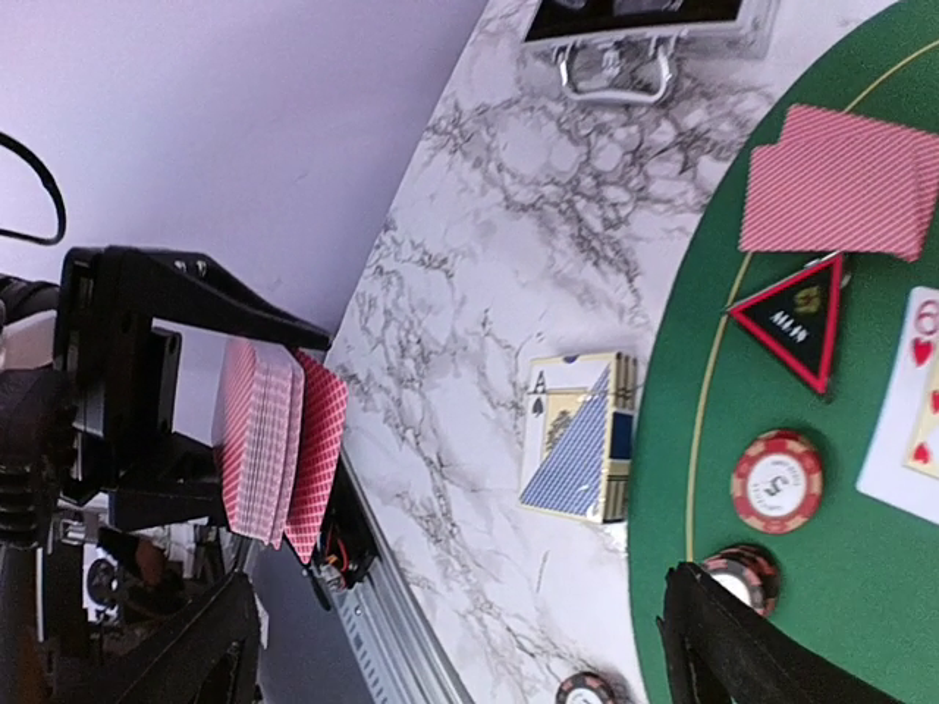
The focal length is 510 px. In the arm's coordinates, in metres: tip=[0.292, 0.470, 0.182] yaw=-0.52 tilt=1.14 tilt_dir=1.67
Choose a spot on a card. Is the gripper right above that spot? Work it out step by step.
Card: pixel (888, 480)
Where the gripper would land: (752, 544)
Gap right in the image ≈ 0.065 m
Gap up in the image ≈ 0.015 m
Image right, in the arm's axes = (cos(yaw), sin(yaw)) = (cos(-0.52), sin(-0.52)) = (0.868, -0.497)
Image up, in the arm's axes = (-sin(yaw), cos(yaw)) = (0.497, 0.868)
Move = gap right × image right + gap up × image up = 0.065 × (0.868, -0.497) + 0.015 × (0.497, 0.868) = (0.064, -0.019) m
Goal = tip + move = (0.292, 0.470) + (0.064, -0.019) = (0.356, 0.451) m
Length of the move = √(0.064² + (-0.019)²) = 0.067 m
Lined up (within 0.02 m)? 0.067 ≥ 0.02, so no
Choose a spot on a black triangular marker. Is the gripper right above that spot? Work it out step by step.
Black triangular marker: pixel (790, 316)
Where the gripper would land: (752, 544)
Gap right in the image ≈ 0.037 m
Gap up in the image ≈ 0.094 m
Image right, in the arm's axes = (cos(yaw), sin(yaw)) = (cos(-0.52), sin(-0.52)) = (0.868, -0.497)
Image up, in the arm's axes = (-sin(yaw), cos(yaw)) = (0.497, 0.868)
Move = gap right × image right + gap up × image up = 0.037 × (0.868, -0.497) + 0.094 × (0.497, 0.868) = (0.079, 0.063) m
Goal = tip + move = (0.292, 0.470) + (0.079, 0.063) = (0.371, 0.533) m
Length of the move = √(0.079² + 0.063²) = 0.101 m
Lined up (within 0.02 m)? 0.101 ≥ 0.02, so no
